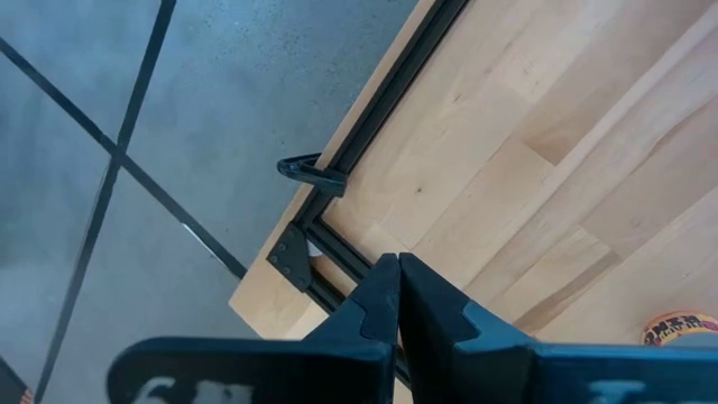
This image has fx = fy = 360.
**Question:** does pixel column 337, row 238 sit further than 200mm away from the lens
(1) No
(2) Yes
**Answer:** 2

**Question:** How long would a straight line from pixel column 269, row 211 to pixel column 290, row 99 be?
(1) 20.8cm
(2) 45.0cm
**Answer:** 2

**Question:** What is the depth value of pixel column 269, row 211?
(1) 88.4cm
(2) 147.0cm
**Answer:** 2

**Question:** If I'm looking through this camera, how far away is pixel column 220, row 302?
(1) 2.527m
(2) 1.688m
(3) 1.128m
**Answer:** 2

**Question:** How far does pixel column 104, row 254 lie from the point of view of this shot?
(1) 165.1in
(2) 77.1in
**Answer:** 2

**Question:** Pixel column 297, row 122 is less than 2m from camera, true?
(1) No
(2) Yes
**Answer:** 2

